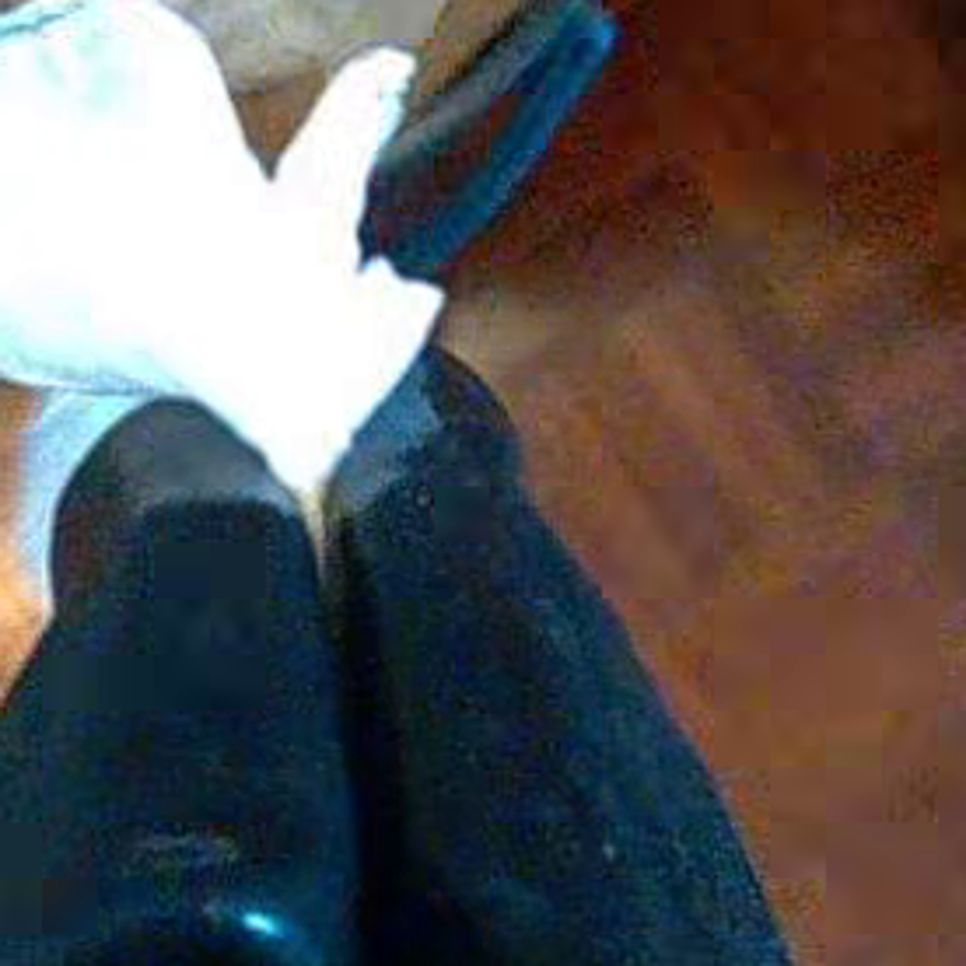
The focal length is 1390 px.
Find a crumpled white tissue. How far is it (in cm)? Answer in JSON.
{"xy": [110, 225], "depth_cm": 8.7}
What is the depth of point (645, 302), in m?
0.660
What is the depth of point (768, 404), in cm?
65.4
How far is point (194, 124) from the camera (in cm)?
9.0
